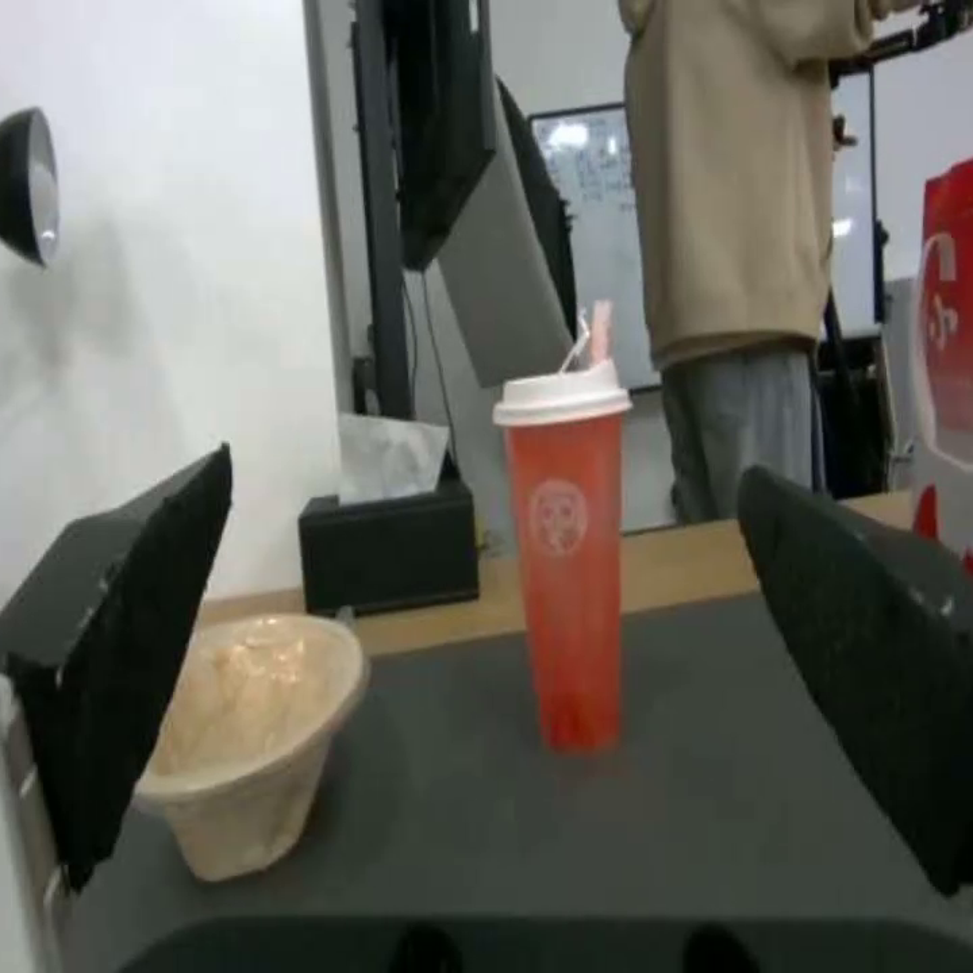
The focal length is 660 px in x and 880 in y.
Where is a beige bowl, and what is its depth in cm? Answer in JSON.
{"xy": [268, 687], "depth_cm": 48.0}
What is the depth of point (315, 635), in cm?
48.8
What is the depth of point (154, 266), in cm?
84.7
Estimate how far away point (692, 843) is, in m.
0.339
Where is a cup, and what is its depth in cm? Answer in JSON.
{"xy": [561, 420], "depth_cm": 39.7}
